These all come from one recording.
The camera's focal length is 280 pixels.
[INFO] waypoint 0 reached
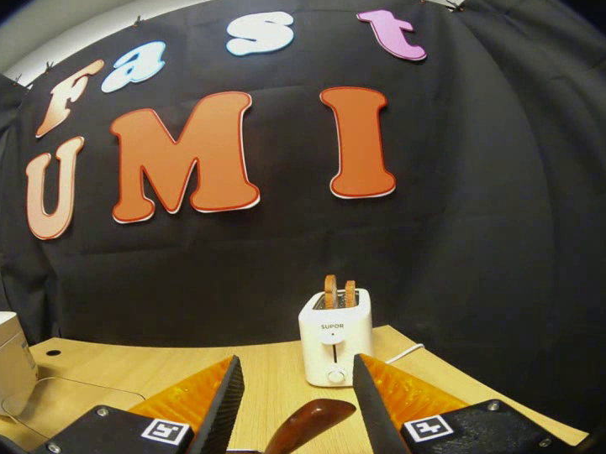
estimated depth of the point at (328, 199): 22.8 inches.
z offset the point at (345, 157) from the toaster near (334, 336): 7.8 inches.
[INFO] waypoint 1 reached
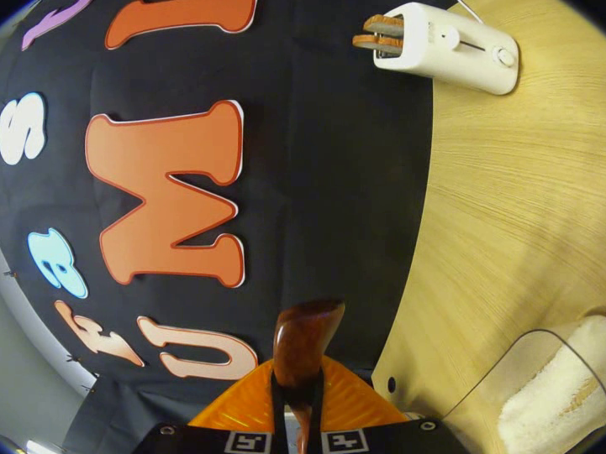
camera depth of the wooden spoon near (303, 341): 3.8 inches.
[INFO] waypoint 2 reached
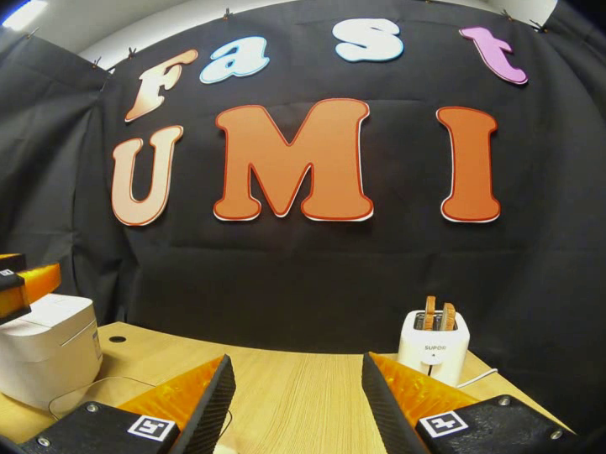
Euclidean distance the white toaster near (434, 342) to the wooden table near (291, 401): 10.7 inches.
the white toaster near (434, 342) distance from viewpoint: 13.6 inches.
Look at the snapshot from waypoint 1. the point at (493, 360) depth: 10.8 inches.
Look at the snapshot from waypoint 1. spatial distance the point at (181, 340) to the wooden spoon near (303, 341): 24.7 inches.
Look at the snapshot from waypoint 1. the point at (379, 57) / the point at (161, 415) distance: 59.3 inches.
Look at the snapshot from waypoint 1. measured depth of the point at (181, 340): 22.5 inches.
